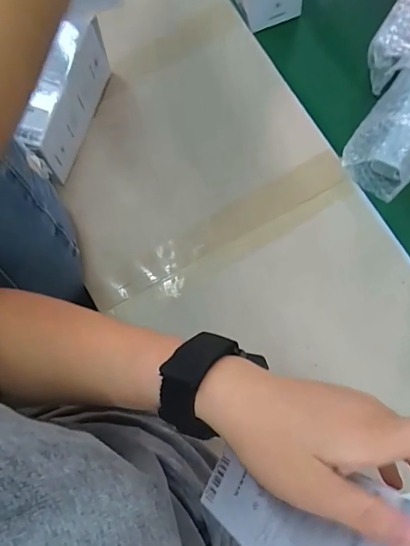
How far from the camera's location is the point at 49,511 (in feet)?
0.502

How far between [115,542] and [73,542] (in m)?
0.017

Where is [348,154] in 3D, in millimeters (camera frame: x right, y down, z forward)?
(174, -137, 537)

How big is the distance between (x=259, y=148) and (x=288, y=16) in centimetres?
20.4

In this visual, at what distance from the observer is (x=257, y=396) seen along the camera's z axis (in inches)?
8.03

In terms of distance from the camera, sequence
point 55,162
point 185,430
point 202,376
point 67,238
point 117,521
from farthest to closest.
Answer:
1. point 55,162
2. point 67,238
3. point 185,430
4. point 202,376
5. point 117,521

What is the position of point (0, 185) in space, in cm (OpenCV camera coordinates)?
(-16.5, -6.7, 39.6)

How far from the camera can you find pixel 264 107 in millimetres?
552

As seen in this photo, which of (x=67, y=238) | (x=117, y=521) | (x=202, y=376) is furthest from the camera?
(x=67, y=238)

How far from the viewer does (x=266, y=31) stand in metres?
0.640

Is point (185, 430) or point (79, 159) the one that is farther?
point (79, 159)

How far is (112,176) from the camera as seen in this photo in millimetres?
567

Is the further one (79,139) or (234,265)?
(79,139)

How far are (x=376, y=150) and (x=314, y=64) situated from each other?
0.282 metres

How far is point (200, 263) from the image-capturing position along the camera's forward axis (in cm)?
51.9

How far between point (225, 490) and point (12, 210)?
1.003 feet

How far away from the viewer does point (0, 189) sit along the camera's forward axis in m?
0.399

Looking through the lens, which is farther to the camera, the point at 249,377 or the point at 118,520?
the point at 249,377

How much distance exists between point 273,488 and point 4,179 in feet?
1.089

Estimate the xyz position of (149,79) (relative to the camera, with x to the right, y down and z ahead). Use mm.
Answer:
(-63, -232, 596)

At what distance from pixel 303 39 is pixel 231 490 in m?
0.632

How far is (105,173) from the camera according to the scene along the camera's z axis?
569 mm

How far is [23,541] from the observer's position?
14.5cm
